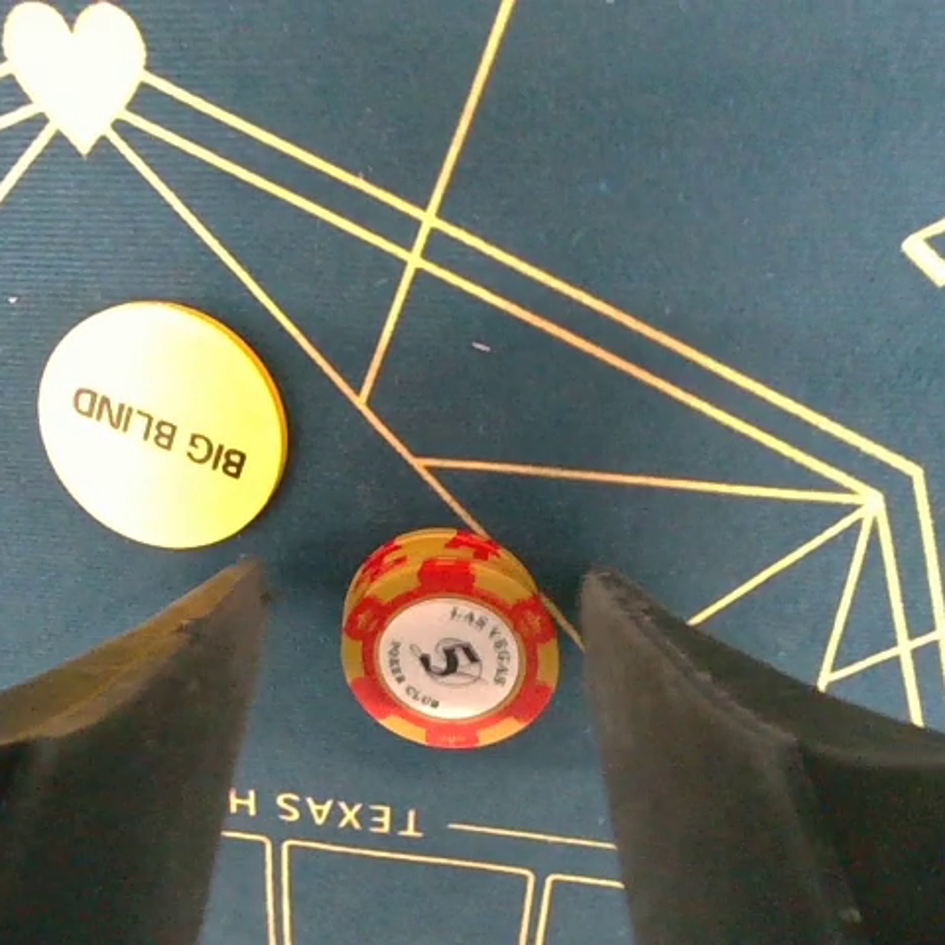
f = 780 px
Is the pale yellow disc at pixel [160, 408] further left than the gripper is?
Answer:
yes
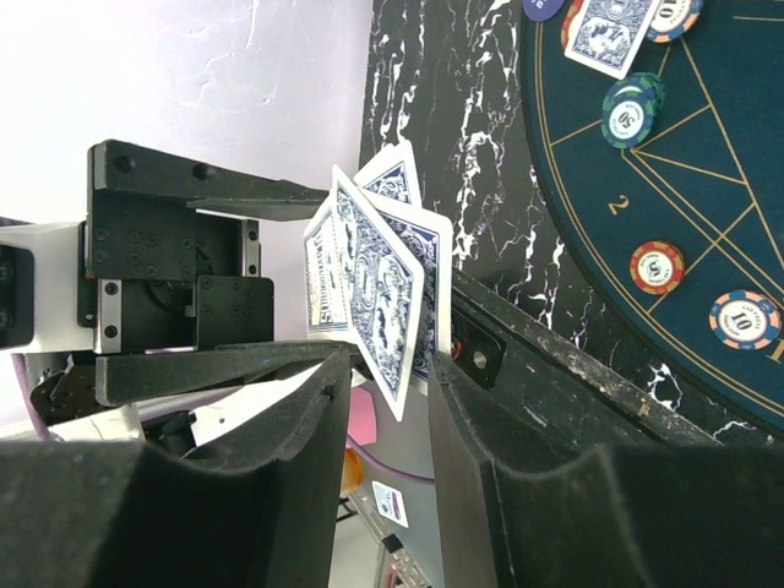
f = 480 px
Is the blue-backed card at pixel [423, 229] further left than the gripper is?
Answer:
no
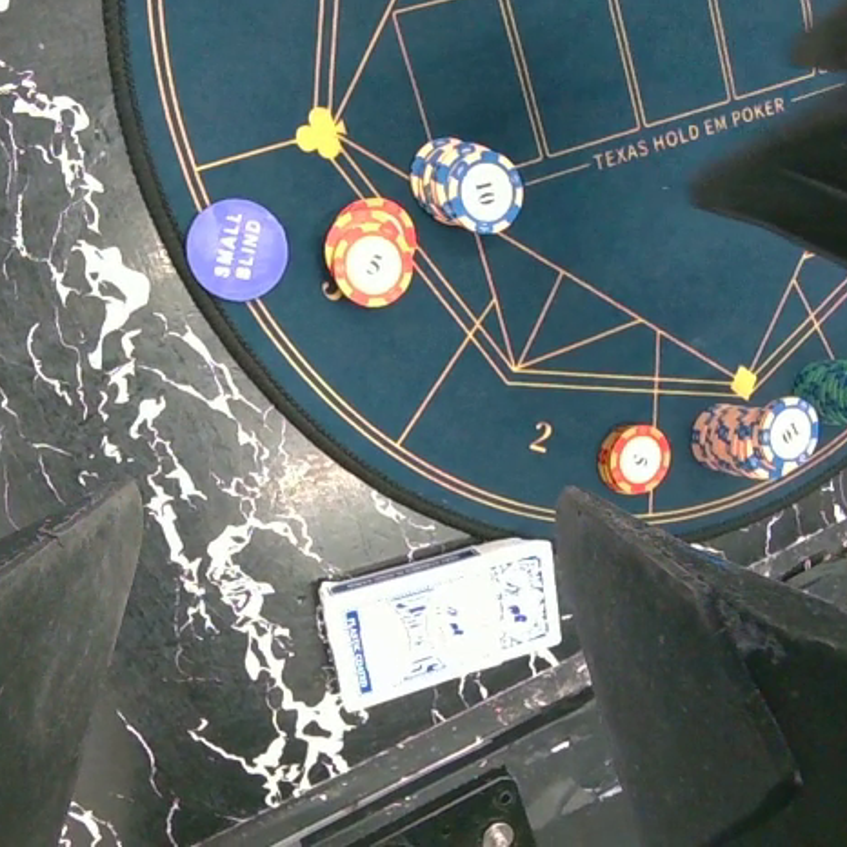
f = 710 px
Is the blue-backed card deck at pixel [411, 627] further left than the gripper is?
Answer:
no
